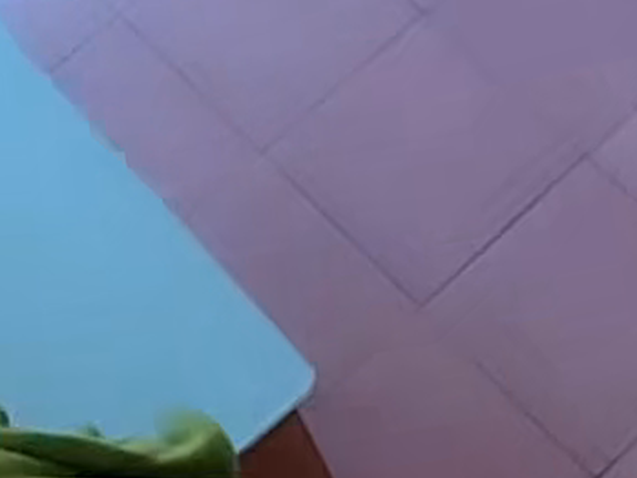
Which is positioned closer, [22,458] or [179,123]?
[22,458]

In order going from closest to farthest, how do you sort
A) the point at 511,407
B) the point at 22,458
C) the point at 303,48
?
1. the point at 22,458
2. the point at 511,407
3. the point at 303,48

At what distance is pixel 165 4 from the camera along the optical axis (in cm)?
183.3

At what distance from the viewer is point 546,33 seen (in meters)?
1.879

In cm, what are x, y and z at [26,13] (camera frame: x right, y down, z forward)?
(-40.9, -31.6, 175.7)

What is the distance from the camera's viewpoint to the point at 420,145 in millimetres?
1768

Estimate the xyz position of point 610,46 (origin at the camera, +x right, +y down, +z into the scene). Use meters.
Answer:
(0.435, -0.286, 1.848)

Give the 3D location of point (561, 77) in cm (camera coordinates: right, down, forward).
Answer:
(35.8, -23.8, 183.2)

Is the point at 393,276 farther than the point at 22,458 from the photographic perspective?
Yes

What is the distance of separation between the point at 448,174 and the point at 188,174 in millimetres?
360

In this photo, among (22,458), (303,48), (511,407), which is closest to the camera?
(22,458)

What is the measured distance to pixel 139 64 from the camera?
174.6 centimetres

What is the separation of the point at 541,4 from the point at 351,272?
0.538 metres

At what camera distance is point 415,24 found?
1.892 metres

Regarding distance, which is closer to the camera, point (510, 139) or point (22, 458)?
point (22, 458)

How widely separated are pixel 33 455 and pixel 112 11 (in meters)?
1.294

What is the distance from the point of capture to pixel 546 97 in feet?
5.950

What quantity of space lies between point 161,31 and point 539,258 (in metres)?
0.630

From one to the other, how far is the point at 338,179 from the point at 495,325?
29.4cm

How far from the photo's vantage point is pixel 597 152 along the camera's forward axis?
1.722 meters

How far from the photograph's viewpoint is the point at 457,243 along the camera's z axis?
5.531 feet

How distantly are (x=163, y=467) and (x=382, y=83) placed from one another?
1252 millimetres

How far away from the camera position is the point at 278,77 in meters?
1.805
